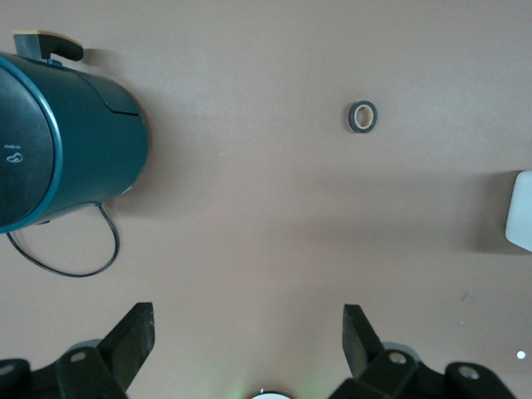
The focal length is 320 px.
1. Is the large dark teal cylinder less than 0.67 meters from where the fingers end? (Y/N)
Y
